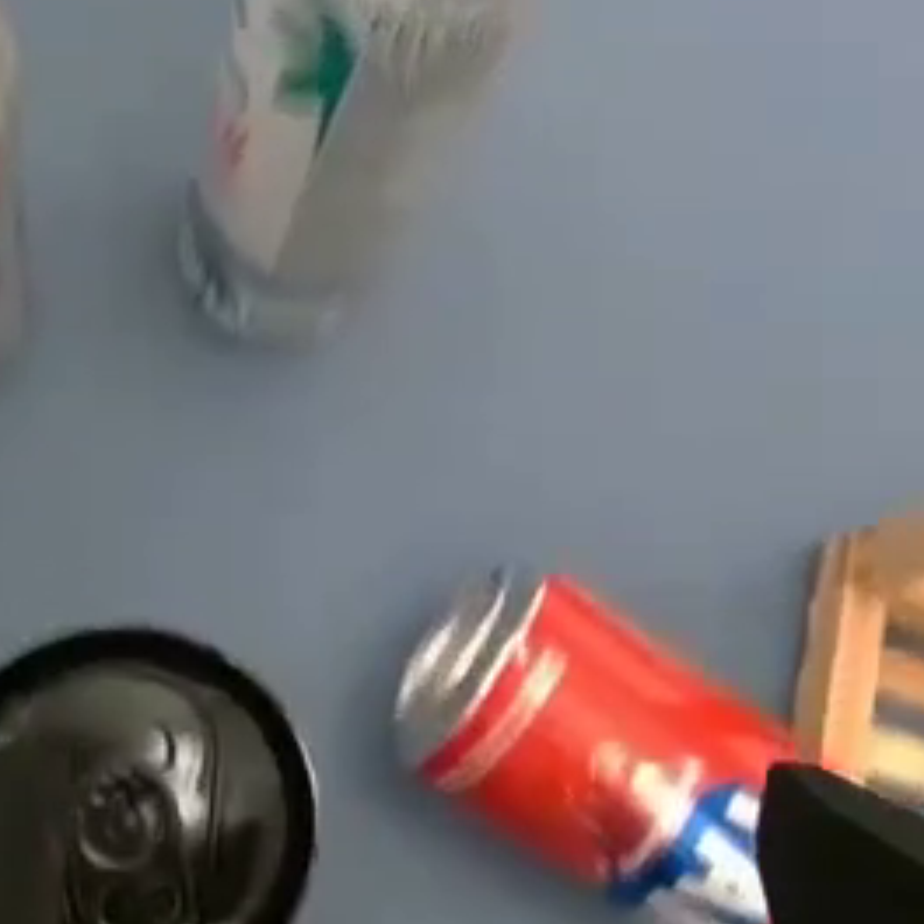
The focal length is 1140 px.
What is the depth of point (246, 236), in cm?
28.3
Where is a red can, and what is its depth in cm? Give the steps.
Pixel: (610, 757)
Endpoints: (548, 863), (683, 667)
Size in the image = √((683 - 548)² + (863 - 667)²) = 238 px
True size ≈ 6.3 cm
Depth = focal length × true size / size in the image = 1140 × 6.3 / 238 = 30.2 cm
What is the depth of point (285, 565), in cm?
33.1
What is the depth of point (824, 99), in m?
0.408
